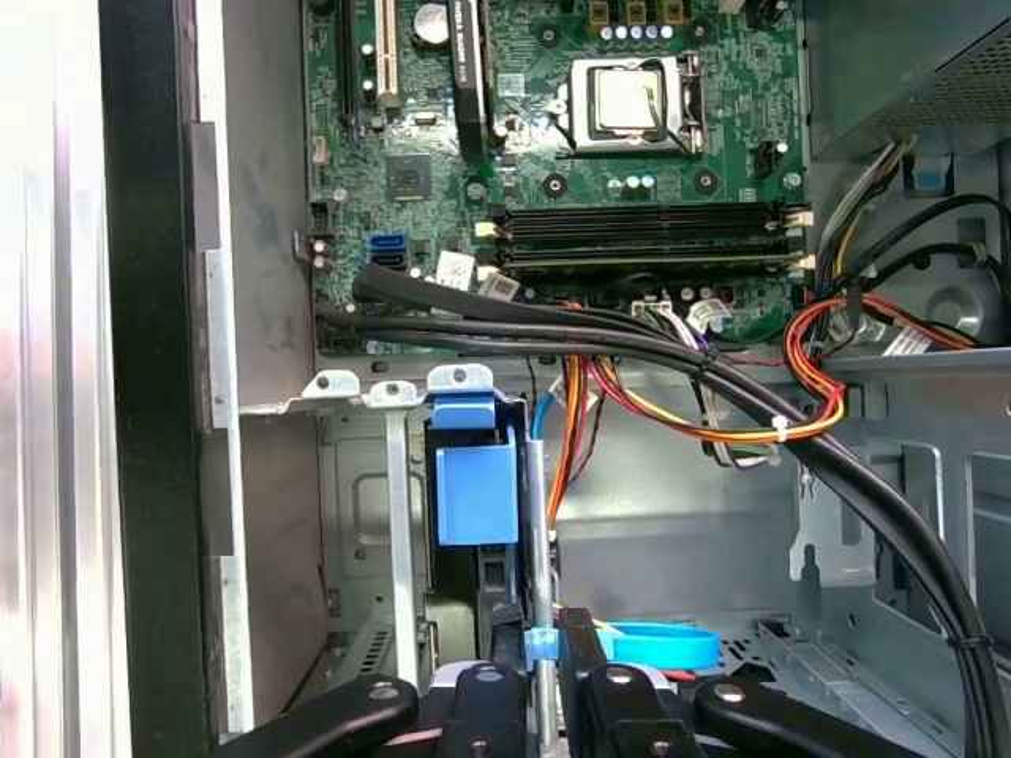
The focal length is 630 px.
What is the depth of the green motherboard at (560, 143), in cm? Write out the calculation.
True size ≈ 24.3 cm
Edge pixels: (310, 154), (799, 134)
Size in pixels = sqrt((799 - 310)^2 + (154 - 134)^2) = 489 px
Distance from the camera = focal length * true size / size in pixels = 630 * 24.3 / 489 = 31.3 cm
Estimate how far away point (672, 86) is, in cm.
30.3
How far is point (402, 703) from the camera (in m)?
0.097
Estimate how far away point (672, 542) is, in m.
0.325
